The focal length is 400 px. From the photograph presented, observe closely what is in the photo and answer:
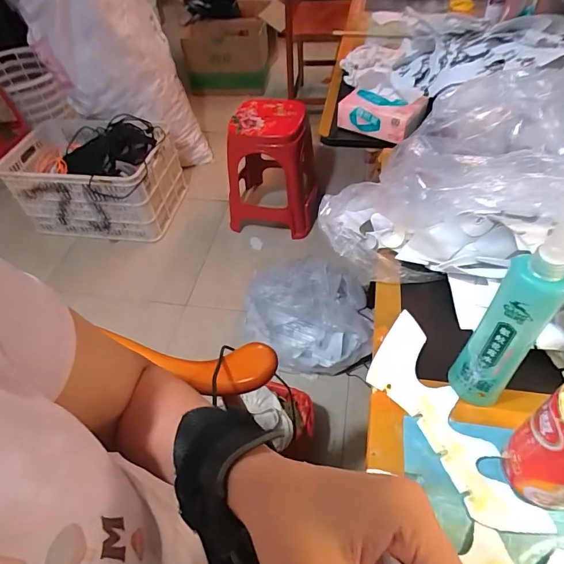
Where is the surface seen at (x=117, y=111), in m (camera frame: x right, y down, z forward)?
(-0.600, -0.621, 1.458)

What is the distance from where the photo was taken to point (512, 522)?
0.33 meters

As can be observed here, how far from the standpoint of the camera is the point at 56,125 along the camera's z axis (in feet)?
4.85

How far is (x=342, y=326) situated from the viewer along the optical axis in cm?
121.8

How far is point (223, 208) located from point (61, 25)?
0.79 meters

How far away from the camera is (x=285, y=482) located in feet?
0.65

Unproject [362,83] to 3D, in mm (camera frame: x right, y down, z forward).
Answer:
(142, -350, 709)

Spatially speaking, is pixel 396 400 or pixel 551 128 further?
pixel 551 128

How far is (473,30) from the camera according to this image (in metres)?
0.71

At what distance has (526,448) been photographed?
319mm

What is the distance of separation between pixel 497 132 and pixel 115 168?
4.059ft

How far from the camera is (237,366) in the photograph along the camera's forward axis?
0.55m

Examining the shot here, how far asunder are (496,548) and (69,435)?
332mm

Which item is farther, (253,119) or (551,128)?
(253,119)

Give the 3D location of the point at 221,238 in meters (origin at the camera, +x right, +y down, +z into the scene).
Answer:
(-0.251, -0.181, 1.675)

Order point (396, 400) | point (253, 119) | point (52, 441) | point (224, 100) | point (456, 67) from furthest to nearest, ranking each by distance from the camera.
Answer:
point (224, 100) > point (253, 119) > point (456, 67) > point (396, 400) > point (52, 441)

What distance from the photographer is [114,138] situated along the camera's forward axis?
140.9 centimetres

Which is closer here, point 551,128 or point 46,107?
point 551,128

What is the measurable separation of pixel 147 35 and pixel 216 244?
0.78 metres

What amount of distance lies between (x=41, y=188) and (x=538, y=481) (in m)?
1.51

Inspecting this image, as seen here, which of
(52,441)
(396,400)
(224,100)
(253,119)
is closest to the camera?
(52,441)

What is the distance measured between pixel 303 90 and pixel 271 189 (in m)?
0.81

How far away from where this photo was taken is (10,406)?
0.681 feet
